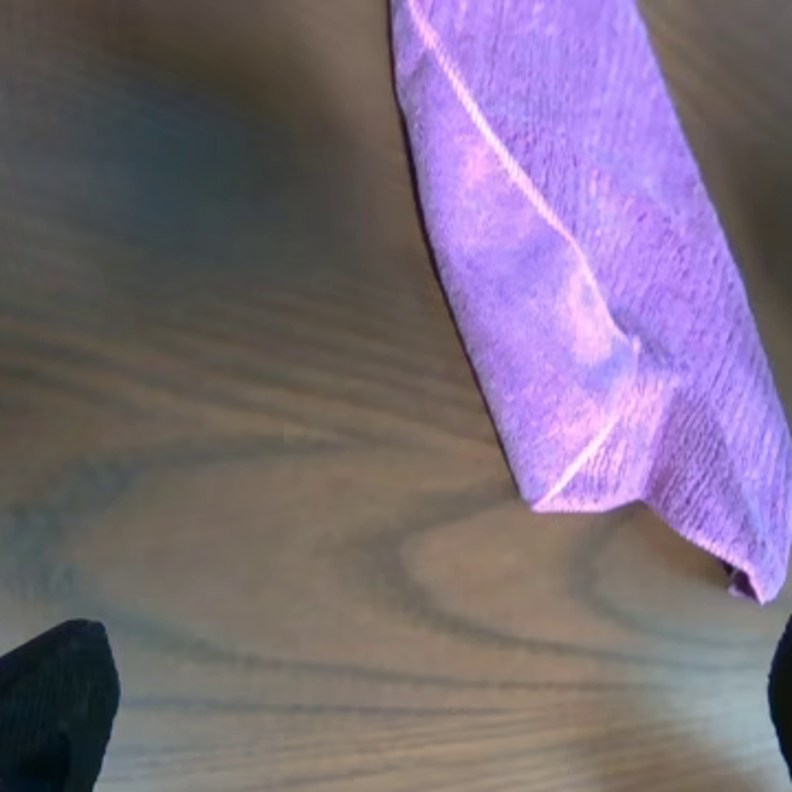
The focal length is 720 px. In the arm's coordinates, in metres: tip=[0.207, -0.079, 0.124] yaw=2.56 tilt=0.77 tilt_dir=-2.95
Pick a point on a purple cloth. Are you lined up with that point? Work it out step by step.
Purple cloth: at (588, 273)
Where the gripper would land if lowered vertically: (162, 532)
Gap right in the image ≈ 0.145 m
Gap up in the image ≈ 0.089 m
Image right, in the arm's axes = (cos(yaw), sin(yaw)) = (cos(2.56), sin(2.56)) = (-0.836, 0.549)
Image up, in the arm's axes = (-sin(yaw), cos(yaw)) = (-0.549, -0.836)
Move = gap right · image right + gap up · image up = 0.145 · (-0.836, 0.549) + 0.089 · (-0.549, -0.836) = (-0.170, 0.005) m
Target = tip + move = (0.207, -0.079) + (-0.170, 0.005) = (0.037, -0.074) m
Distance to move = √((-0.170)² + 0.005²) = 0.170 m
Lined up (within 0.02 m)? 0.170 ≥ 0.02, so no
